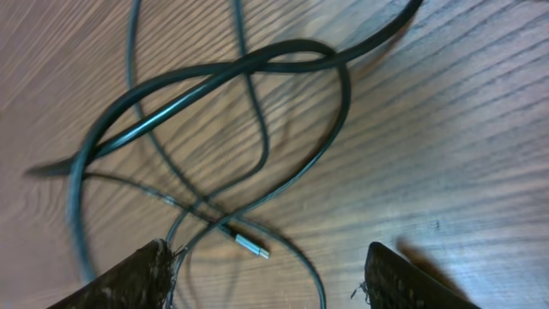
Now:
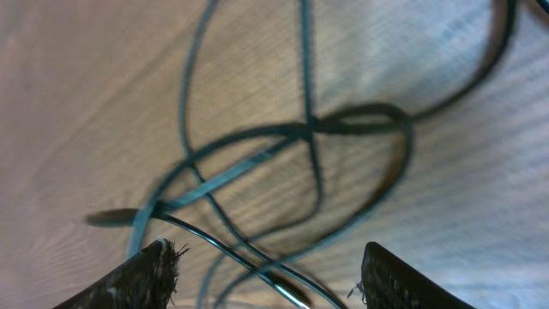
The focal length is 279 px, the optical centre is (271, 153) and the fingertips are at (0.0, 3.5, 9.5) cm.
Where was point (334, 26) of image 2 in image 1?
out of view
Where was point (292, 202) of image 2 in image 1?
[245, 156]
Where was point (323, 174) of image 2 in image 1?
[270, 127]
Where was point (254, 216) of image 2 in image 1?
[209, 174]
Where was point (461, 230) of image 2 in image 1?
[395, 168]
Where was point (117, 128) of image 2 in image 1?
[61, 93]
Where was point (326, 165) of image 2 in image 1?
[273, 117]
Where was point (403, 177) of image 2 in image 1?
[345, 123]
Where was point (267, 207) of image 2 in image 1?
[222, 163]
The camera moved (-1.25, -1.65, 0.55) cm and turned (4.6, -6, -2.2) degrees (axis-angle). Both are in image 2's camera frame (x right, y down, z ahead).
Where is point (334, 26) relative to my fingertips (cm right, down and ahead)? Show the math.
In image 1: out of view, so can't triangulate
Estimated depth ≈ 16.1 cm
Right of the camera = (x - centre x) × depth / focal length = (334 - 271) × 16.1 / 279 = 3.6 cm
Down from the camera = (y - centre y) × depth / focal length = (26 - 153) × 16.1 / 279 = -7.3 cm
From the fingertips = (right, down, depth) - fingertips = (3.6, -7.3, 16.1) - (0.0, 3.5, 9.5) = (3.6, -10.8, 6.6) cm
If I closed now, would that point be between the fingertips? no
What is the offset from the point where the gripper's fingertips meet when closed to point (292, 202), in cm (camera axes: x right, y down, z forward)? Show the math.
In image 1: (245, 156)
Lens distortion: small
Corrected for the turn = (245, 156) rotated by (-4.6, 6, 2.2) degrees = (274, 178)
Shift in y = 178 - 202 = -24 px
Pixels from centre = 178 - 153 = 25 px
Depth = (focal length × move down - pixels from centre × move ahead) / shift = (279 × (-1.65) - 25 × 0.55) / (-24) = (-460.35 - 13.75) / (-24) = -474.1 / (-24) = 19.8 cm
Right of the camera = (x - centre x) × depth / focal length = (292 - 271) × 19.8 / 279 = 1.5 cm
Down from the camera = (y - centre y) × depth / focal length = (202 - 153) × 19.8 / 279 = 3.5 cm
From the fingertips = (right, down, depth) - fingertips = (1.5, 3.5, 19.8) - (0.0, 3.5, 9.5) = (1.5, 0.0, 10.3) cm
If I closed now, would that point be between the fingertips? no
